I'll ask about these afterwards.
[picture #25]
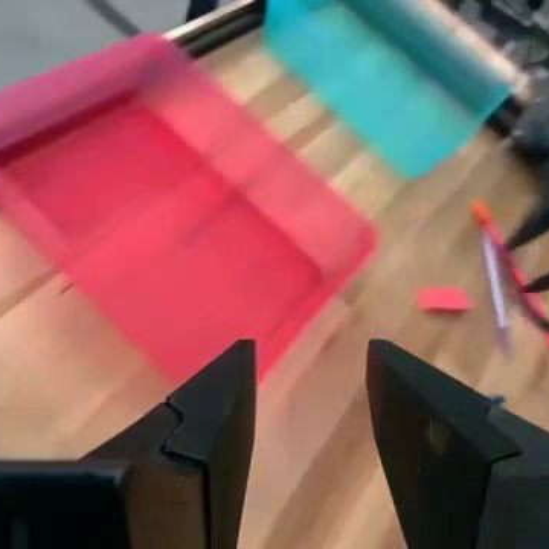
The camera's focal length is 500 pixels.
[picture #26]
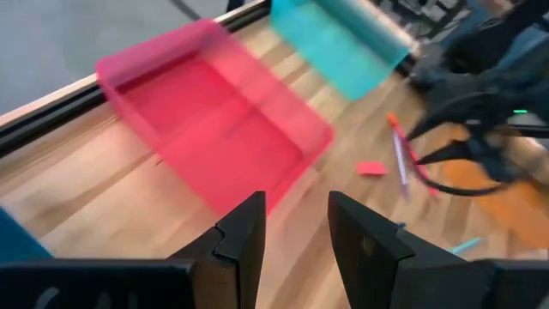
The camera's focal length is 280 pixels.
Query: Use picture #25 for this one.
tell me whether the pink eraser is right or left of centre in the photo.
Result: right
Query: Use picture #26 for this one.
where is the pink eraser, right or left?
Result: right
